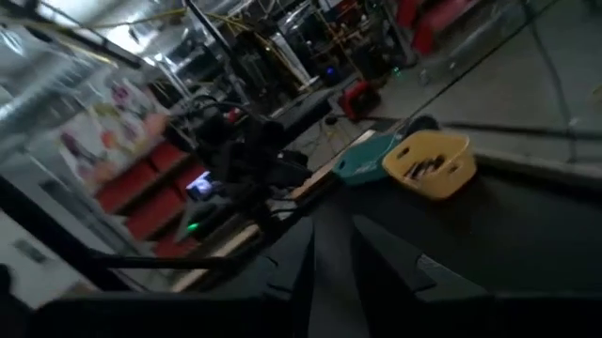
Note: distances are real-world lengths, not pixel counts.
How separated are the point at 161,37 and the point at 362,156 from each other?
4.55m

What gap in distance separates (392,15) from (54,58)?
156.88 inches

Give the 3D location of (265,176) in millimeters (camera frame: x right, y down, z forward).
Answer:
(-60, 11, 491)

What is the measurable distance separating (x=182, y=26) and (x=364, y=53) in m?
2.68

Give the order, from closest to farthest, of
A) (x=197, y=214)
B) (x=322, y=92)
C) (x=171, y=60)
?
(x=197, y=214)
(x=322, y=92)
(x=171, y=60)

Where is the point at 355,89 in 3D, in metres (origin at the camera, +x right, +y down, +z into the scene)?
(0.659, -1.014, 3.875)

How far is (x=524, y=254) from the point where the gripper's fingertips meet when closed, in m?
0.34

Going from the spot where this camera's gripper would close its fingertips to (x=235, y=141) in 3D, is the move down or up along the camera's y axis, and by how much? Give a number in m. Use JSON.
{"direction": "up", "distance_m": 0.066}

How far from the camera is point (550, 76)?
2.15 metres

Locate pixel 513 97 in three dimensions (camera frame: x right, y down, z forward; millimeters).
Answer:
(1551, -535, 2232)

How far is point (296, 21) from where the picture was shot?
15.431 ft

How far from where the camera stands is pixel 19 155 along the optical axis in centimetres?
390.6

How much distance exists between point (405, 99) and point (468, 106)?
3.596 feet

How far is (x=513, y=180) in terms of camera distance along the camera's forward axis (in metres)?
0.43

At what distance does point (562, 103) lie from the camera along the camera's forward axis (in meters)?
1.84

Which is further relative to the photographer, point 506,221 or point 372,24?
point 372,24

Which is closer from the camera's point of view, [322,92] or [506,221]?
[506,221]

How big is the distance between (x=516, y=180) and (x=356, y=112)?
3.54 meters

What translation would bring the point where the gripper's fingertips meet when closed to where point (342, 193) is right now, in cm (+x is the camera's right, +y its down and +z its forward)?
(8.3, 3.9, 61.5)

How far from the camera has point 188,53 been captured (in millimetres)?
4405

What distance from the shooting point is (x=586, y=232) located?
316 mm

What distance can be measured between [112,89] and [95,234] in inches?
119.90

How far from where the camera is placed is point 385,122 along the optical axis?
11.132 feet

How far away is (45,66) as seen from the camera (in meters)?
3.58

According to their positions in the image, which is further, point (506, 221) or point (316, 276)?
point (316, 276)

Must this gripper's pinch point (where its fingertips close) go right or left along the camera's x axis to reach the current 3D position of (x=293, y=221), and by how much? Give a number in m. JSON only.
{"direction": "left", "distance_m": 0.036}

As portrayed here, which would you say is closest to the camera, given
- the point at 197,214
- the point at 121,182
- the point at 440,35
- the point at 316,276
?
the point at 316,276
